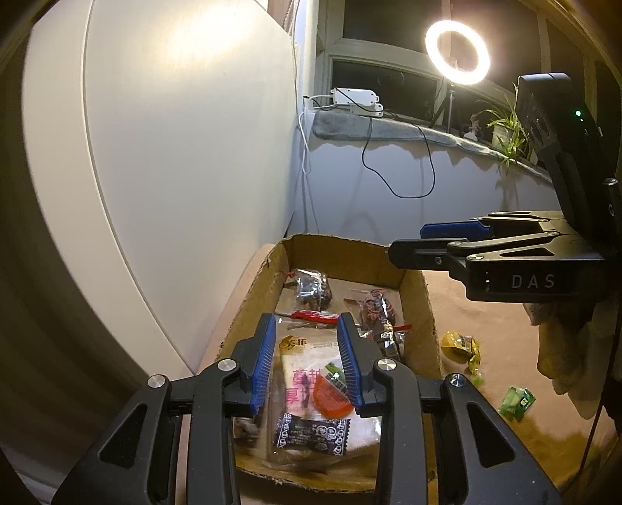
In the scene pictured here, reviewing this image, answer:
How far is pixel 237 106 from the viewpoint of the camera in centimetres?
23.9

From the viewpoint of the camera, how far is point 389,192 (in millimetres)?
694

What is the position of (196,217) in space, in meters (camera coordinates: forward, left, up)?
(0.206, 0.102, 0.039)

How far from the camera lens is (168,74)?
4.38 inches

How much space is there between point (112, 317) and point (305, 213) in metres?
0.71

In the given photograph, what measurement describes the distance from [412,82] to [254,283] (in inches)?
58.00

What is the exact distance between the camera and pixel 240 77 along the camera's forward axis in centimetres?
22.2

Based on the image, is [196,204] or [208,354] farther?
[208,354]

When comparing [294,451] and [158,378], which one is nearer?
[158,378]

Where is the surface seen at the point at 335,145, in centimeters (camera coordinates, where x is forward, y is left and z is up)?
(63.1, -8.4, 32.6)

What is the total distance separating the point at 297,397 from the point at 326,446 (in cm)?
4.7

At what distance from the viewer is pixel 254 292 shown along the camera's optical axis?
0.743 ft

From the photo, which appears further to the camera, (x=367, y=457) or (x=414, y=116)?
(x=414, y=116)

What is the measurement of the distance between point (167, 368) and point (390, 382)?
173 millimetres

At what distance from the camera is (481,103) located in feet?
3.11

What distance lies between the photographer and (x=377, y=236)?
794 millimetres

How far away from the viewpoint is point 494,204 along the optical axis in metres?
0.64
